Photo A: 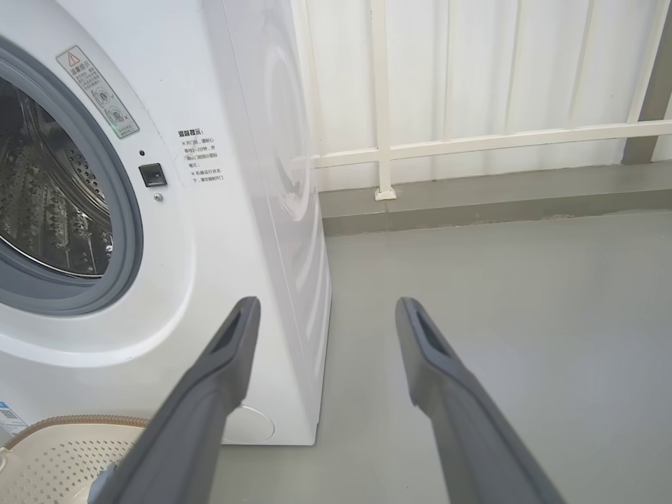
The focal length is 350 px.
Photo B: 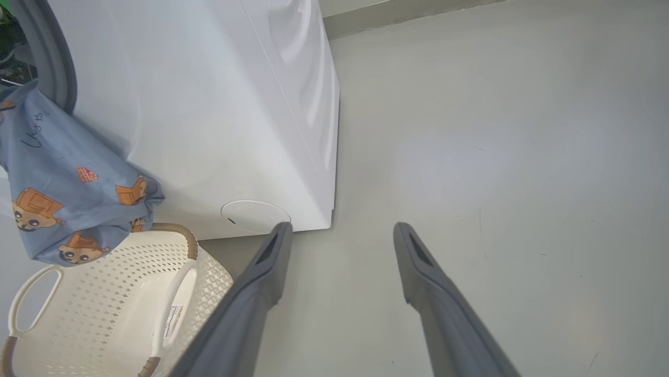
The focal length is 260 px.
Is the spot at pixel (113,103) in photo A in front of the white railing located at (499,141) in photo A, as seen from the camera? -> yes
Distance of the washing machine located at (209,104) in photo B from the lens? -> 23.5 centimetres
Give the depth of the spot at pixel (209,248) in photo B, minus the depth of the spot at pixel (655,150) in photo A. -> -59.6 centimetres
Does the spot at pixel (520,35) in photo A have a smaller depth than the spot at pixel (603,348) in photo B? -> no
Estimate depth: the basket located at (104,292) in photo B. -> 44.1 centimetres
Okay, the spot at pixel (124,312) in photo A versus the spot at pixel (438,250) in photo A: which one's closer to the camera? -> the spot at pixel (124,312) in photo A
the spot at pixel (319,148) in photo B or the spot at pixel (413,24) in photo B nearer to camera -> the spot at pixel (319,148) in photo B
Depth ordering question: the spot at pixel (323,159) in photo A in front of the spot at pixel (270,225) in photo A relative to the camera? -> no
